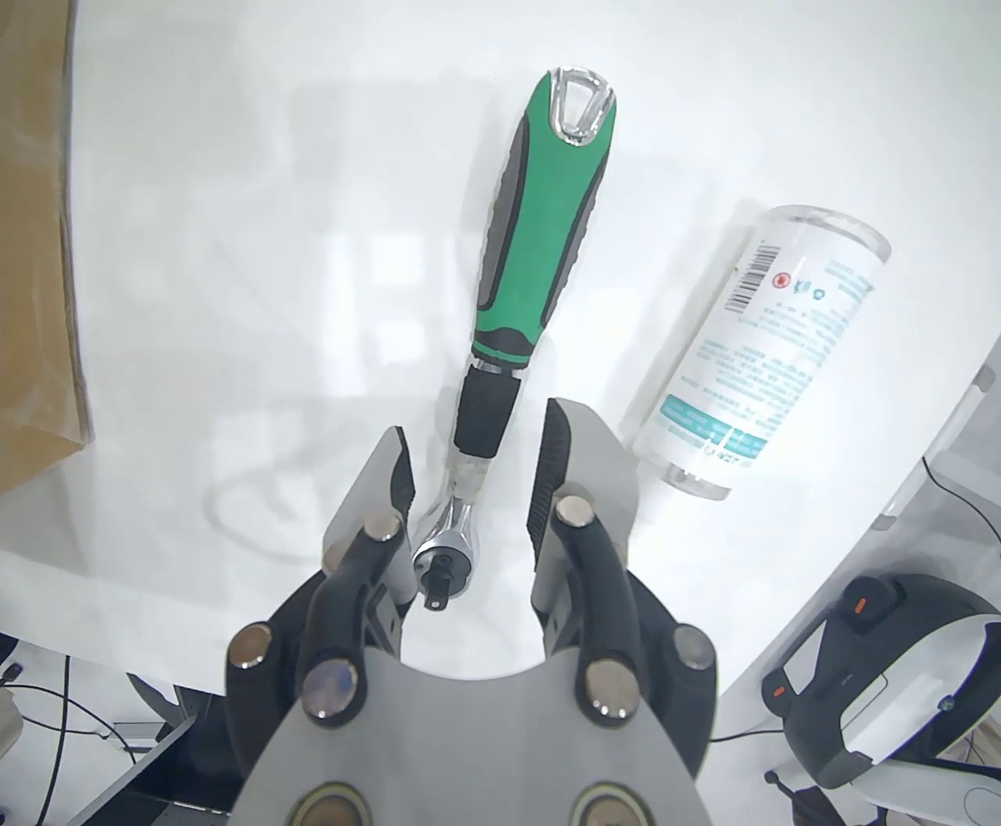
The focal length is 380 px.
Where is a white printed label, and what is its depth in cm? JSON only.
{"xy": [769, 345], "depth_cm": 11.5}
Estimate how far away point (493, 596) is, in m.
0.20
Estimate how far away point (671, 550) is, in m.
0.19
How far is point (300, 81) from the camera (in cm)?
11.1
